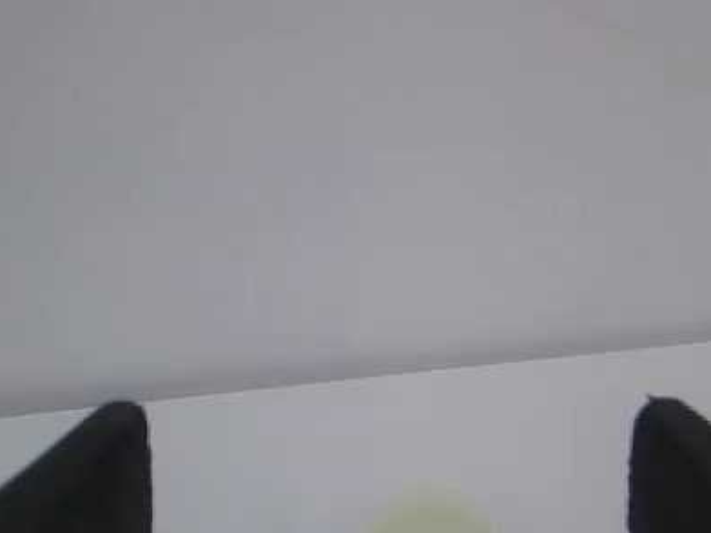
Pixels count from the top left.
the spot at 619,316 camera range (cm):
70
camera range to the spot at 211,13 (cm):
55
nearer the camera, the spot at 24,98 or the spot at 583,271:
spot at 24,98
